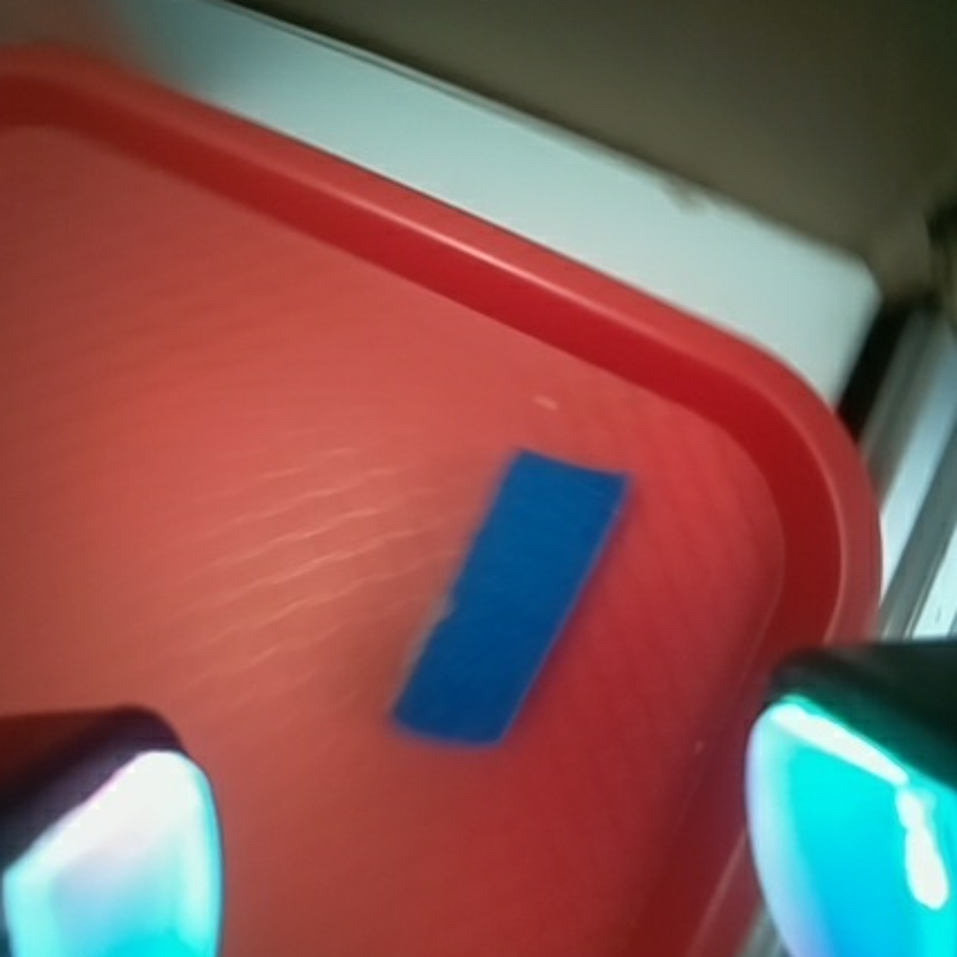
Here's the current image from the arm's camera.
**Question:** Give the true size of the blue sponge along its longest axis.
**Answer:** 7.0 cm.

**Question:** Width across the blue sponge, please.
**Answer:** 2.7 cm.

